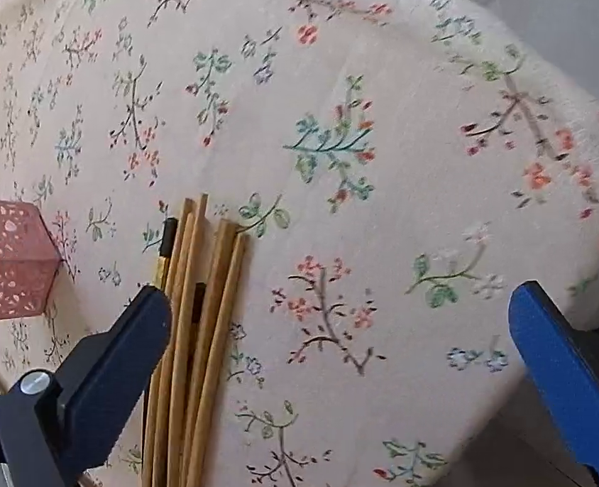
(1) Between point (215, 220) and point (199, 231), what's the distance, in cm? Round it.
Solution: roughly 1 cm
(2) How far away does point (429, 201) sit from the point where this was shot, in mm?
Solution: I'd estimate 166 mm.
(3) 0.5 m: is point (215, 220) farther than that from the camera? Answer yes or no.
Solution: no
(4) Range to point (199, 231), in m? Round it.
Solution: Close to 0.22 m.
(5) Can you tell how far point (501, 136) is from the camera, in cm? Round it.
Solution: It's about 15 cm away.
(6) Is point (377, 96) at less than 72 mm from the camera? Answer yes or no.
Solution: no
